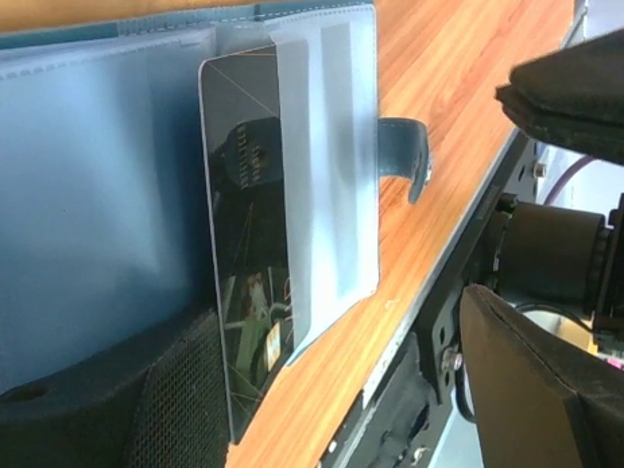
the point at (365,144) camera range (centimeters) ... 17.7
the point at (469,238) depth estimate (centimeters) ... 31.7
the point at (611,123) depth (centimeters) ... 9.3
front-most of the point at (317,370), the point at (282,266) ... point at (282,266)
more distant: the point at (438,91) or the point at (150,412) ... point at (438,91)
